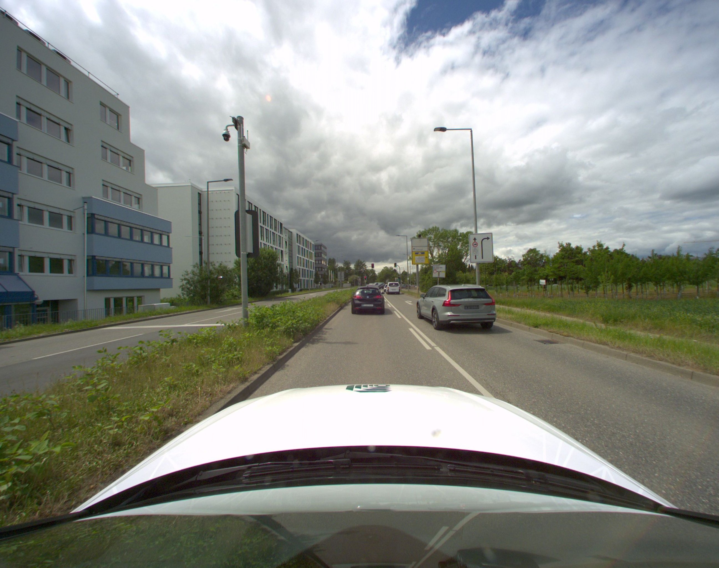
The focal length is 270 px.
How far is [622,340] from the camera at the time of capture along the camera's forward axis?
552cm

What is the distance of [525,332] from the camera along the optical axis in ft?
26.2

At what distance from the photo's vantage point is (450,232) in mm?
50457

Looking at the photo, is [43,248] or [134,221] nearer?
[43,248]

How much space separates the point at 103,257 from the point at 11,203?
22.1 ft

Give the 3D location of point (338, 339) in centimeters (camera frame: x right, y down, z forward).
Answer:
(-72, 157, 755)

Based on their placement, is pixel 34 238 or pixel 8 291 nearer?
pixel 8 291

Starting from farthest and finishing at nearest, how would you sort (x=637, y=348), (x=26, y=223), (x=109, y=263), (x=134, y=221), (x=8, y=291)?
(x=134, y=221) → (x=109, y=263) → (x=26, y=223) → (x=8, y=291) → (x=637, y=348)

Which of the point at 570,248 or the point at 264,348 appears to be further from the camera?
the point at 570,248

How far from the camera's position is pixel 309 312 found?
8197mm

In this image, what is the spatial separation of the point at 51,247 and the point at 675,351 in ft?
113

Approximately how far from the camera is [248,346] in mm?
5163

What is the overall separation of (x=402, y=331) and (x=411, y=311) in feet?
21.2

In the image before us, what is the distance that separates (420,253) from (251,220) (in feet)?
98.3

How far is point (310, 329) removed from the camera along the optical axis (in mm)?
7915

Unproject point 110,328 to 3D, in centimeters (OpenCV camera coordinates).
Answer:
(-1062, 190, 1125)

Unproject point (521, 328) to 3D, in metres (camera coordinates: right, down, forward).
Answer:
(4.94, 1.44, 8.47)

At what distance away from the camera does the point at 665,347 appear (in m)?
4.98

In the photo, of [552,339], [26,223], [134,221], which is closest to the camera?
[552,339]

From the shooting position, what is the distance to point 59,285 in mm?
21539

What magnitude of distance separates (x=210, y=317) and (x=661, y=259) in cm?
4183

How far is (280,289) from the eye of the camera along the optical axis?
215 ft

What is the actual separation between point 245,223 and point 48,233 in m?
25.0
